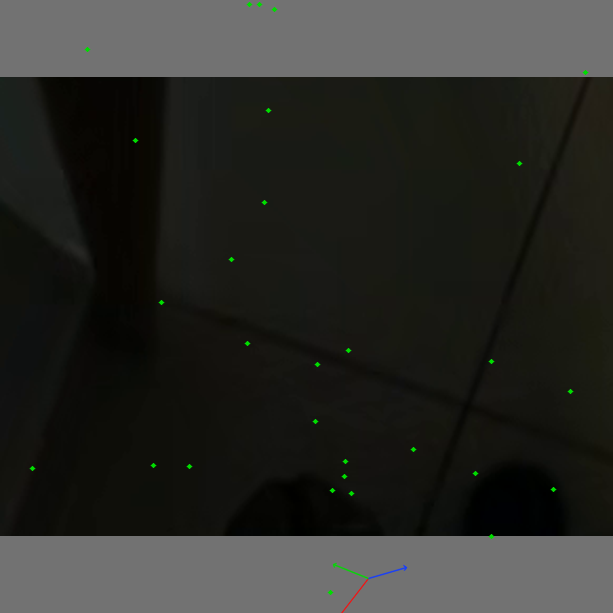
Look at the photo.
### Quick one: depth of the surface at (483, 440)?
64.6 cm

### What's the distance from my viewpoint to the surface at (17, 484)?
62.3 cm

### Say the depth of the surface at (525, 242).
66.2 cm

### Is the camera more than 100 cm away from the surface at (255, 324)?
no

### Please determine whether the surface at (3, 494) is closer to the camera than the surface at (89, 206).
no

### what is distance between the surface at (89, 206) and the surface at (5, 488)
30.3 cm

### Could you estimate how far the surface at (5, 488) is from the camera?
60.9 cm

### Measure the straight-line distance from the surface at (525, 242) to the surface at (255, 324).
21.2 cm

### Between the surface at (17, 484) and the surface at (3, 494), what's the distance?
1.6 cm

